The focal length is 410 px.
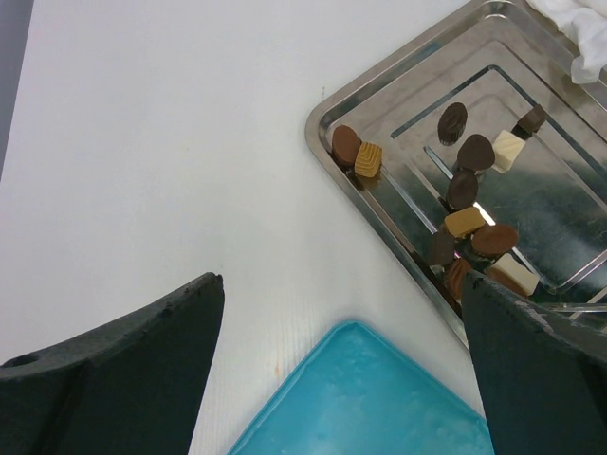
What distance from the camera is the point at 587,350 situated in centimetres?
7.2

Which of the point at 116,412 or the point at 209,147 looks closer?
the point at 116,412

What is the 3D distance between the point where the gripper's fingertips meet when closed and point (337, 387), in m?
0.210

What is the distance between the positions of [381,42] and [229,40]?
6.26 inches

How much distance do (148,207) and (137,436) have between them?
13.23 inches

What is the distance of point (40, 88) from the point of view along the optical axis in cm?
46.2

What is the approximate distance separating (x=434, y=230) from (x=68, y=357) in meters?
0.309

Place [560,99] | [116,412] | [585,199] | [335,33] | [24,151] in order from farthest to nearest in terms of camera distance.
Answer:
[24,151], [335,33], [560,99], [585,199], [116,412]

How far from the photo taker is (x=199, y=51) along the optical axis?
0.440 meters

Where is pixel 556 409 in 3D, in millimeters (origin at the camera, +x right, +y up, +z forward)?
(50, -36, 76)

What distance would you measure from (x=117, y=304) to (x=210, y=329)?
11.14 inches

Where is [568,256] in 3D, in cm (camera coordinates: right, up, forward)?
(22.2, -2.4, 32.0)

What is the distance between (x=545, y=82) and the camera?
0.362 metres

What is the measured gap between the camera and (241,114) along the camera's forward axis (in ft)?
1.347

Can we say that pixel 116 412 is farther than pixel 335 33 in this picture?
No

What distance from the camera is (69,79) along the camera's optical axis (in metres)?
0.459

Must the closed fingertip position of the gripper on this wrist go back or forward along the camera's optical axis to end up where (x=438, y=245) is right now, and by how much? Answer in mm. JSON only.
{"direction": "forward", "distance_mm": 174}

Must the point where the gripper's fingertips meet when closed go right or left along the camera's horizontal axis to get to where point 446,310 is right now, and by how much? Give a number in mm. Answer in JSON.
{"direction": "right", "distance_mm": 103}

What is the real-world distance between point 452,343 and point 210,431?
0.209m

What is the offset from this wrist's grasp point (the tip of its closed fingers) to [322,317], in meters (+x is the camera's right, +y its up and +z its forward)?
(0.003, -0.056, 0.197)

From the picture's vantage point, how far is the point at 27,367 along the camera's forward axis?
73mm

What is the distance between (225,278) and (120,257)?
0.103 meters

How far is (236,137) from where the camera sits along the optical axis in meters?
0.404

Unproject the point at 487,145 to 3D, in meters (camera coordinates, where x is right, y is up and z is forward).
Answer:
(0.159, 0.071, 0.338)

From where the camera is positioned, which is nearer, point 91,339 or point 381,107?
point 91,339

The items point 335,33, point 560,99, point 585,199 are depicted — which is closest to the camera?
point 585,199

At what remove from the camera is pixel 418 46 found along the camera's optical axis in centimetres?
38.7
